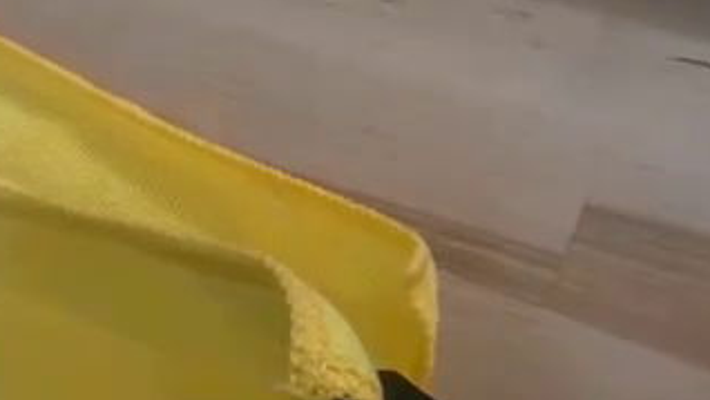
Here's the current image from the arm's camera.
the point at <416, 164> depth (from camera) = 7.1 inches
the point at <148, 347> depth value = 6.6 inches
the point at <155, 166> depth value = 7.3 inches
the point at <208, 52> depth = 7.9 inches
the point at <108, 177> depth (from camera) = 7.3 inches
